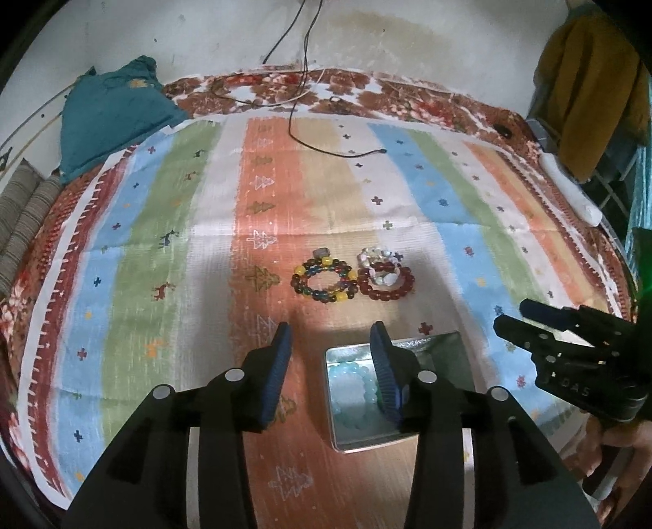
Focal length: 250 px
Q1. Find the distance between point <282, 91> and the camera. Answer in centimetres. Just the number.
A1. 64.0

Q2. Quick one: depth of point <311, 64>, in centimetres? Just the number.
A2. 71.0

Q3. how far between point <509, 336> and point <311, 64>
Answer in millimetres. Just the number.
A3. 1012

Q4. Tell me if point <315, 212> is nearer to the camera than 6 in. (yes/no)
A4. no

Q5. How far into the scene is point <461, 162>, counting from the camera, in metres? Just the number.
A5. 0.577

